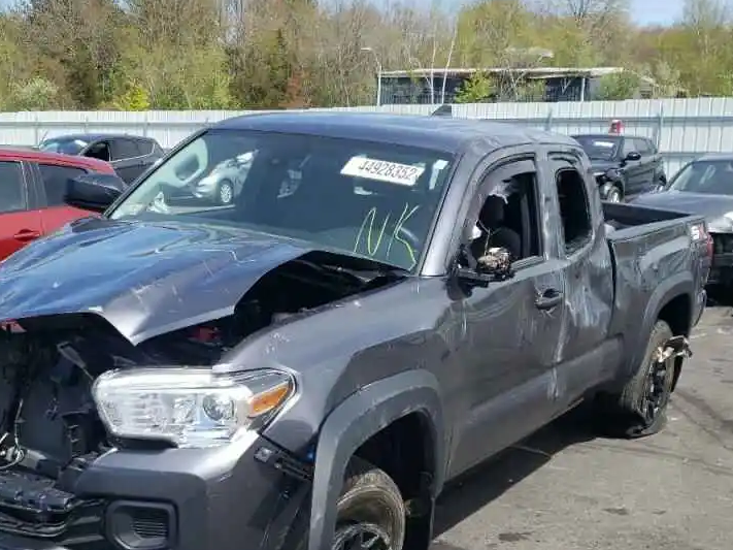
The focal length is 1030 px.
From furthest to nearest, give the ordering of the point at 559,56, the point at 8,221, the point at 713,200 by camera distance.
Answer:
the point at 559,56 → the point at 713,200 → the point at 8,221

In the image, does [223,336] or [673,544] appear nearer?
[223,336]

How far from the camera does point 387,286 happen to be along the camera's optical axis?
4.01m

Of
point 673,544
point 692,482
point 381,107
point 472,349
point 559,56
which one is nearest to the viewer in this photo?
point 472,349

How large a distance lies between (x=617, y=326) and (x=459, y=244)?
1911 mm

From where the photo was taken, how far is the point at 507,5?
6499 cm

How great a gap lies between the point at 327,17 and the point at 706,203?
166ft

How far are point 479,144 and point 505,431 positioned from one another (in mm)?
1320

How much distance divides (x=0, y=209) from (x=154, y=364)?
5.09 m

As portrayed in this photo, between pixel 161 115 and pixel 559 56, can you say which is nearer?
pixel 161 115

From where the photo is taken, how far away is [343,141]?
15.9 feet

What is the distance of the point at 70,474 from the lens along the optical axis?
3102mm

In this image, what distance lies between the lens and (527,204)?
17.2 ft

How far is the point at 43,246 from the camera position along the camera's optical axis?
435 centimetres

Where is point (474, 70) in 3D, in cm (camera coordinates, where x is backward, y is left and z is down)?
(-5488, -550, -1052)

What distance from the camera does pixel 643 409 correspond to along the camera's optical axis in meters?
6.75

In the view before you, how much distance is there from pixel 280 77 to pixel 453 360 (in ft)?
181

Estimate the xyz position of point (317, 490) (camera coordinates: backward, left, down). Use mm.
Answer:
(-3182, 154, 672)

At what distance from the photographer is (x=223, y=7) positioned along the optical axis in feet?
200

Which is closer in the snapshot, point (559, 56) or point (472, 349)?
point (472, 349)

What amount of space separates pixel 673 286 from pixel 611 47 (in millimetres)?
66690

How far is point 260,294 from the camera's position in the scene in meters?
3.84

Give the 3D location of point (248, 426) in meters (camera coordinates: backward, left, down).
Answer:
(-3.12, 0.36, 0.46)
